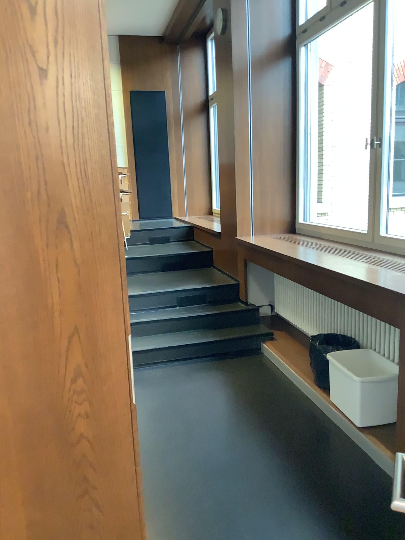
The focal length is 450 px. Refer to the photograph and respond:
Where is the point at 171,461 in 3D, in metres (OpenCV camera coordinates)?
(-0.17, 1.08, 2.44)

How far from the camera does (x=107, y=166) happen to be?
1.16 metres

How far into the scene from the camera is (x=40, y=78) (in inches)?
43.7

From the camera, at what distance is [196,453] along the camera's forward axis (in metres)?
2.52

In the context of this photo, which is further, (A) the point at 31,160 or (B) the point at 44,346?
(B) the point at 44,346

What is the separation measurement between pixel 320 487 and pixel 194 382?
1.40 metres

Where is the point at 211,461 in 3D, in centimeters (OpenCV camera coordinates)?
(5, 108, 244)

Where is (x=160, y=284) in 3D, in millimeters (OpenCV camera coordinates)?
(-445, 223, 4836)

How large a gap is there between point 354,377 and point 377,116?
180 cm

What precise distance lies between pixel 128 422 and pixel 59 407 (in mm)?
210

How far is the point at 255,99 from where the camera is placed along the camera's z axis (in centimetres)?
432

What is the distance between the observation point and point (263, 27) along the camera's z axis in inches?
165

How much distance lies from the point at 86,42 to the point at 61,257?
55 centimetres

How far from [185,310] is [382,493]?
8.19 feet

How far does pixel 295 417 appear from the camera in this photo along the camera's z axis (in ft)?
9.43

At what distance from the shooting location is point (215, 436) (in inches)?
106

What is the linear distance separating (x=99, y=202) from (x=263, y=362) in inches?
114

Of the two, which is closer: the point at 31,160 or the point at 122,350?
the point at 31,160

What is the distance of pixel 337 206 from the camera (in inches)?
188

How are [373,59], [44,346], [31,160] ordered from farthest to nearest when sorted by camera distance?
[373,59]
[44,346]
[31,160]

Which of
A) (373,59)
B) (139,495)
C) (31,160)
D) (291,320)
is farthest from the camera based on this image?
(291,320)

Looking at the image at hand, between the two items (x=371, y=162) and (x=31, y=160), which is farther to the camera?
(x=371, y=162)

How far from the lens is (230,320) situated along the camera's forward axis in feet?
13.8
